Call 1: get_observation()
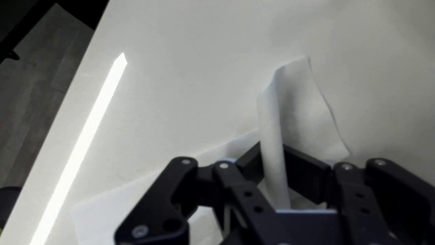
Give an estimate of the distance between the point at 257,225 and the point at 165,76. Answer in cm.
12.1 centimetres
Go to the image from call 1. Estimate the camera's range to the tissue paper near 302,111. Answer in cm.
16.4 centimetres
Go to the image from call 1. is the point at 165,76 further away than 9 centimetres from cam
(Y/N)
Y
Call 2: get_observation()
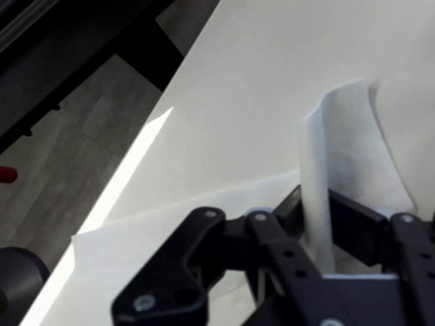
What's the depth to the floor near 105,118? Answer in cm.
123.8 centimetres
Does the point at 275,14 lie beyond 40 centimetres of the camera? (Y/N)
N
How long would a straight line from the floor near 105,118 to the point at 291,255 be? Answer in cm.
123.3 centimetres
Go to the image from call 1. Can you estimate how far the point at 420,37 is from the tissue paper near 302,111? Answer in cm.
8.5 centimetres
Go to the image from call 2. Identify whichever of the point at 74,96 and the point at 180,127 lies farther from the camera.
the point at 74,96
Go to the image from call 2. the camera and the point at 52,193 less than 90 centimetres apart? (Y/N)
N
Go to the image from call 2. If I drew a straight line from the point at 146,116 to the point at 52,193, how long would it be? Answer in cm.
44.4 centimetres
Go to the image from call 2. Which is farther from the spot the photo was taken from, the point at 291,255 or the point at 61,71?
the point at 61,71
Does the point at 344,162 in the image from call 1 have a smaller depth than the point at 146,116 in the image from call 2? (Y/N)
Y
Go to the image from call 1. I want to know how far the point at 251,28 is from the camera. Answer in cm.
16.8 centimetres
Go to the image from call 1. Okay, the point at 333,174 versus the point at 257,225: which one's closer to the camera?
the point at 257,225
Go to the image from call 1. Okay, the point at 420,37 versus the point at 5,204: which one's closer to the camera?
the point at 420,37
